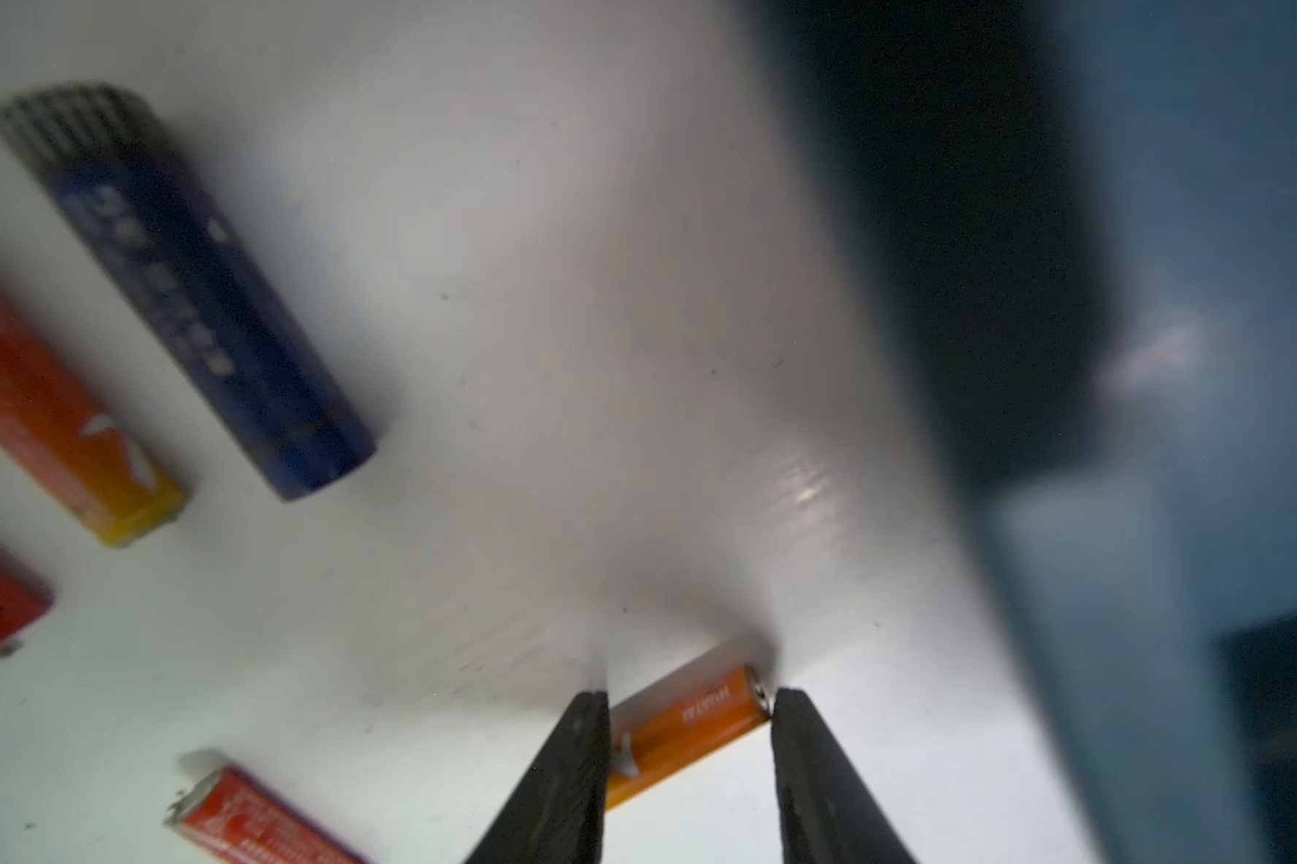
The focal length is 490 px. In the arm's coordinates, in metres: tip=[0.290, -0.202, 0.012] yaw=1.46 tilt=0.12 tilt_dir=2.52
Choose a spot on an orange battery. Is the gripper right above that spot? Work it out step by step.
Orange battery: at (684, 727)
Spot straight below the gripper: (697, 711)
Error right in the image: about -0.003 m
Error up in the image: about -0.002 m
Image right, in the arm's axes = (cos(yaw), sin(yaw)) = (cos(1.46), sin(1.46)) = (0.111, 0.994)
Image up, in the arm's axes = (-sin(yaw), cos(yaw)) = (-0.994, 0.111)
Move = error right * image right + error up * image up = -0.003 * (0.111, 0.994) + (-0.002) * (-0.994, 0.111) = (0.002, -0.003) m
Goal = tip + move = (0.290, -0.202) + (0.002, -0.003) = (0.292, -0.205) m
Distance to move = sqrt(0.002^2 + (-0.003)^2) = 0.004 m
Lined up (within 0.02 m)? 0.004 < 0.02, so yes
